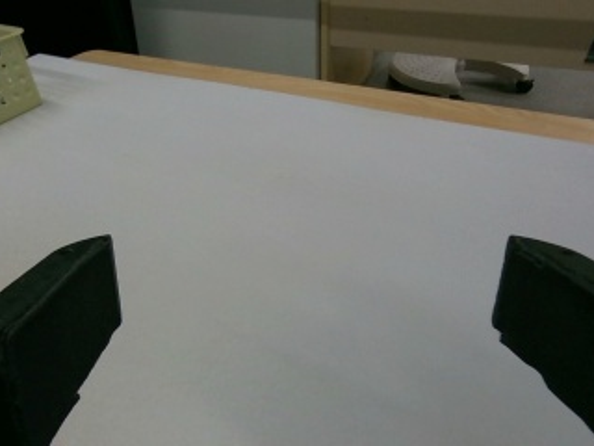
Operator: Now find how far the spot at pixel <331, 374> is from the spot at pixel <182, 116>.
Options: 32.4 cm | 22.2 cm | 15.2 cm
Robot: 32.4 cm
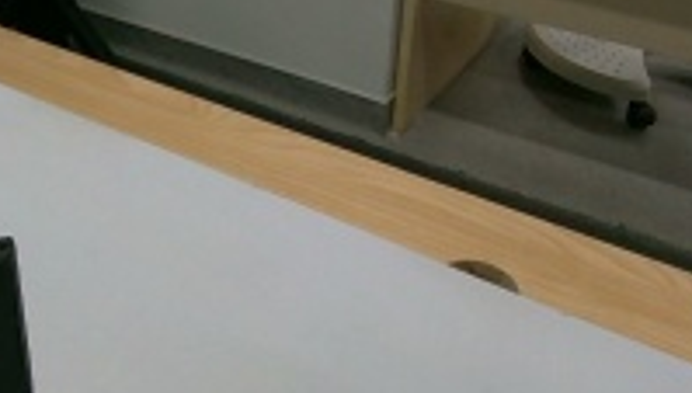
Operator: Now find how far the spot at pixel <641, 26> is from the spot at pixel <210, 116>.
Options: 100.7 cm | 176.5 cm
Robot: 100.7 cm
